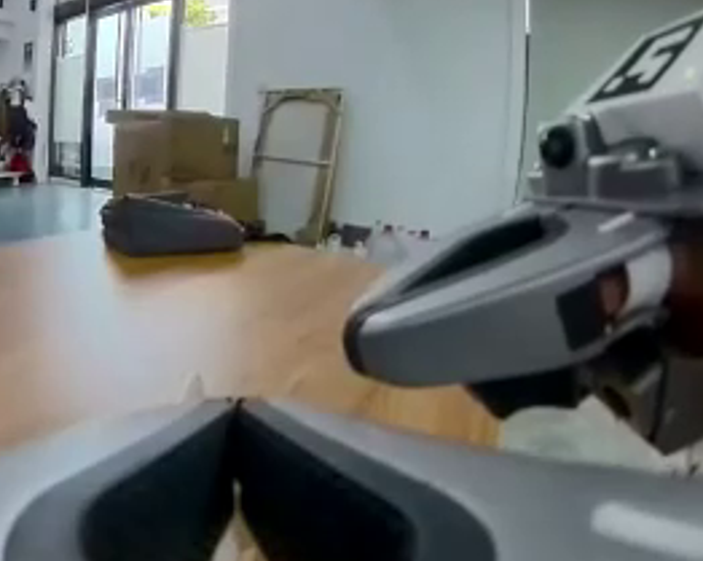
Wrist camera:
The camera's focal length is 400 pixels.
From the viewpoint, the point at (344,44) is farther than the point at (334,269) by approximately 1.95 m.
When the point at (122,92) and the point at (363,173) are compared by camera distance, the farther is the point at (122,92).
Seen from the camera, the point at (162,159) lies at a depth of 2.56 m.
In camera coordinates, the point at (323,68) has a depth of 2.99 m.
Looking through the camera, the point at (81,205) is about 3.35 m away.
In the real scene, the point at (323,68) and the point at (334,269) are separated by 2.64 m, point to point.
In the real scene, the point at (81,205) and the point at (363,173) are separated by 2.76 m, point to point.
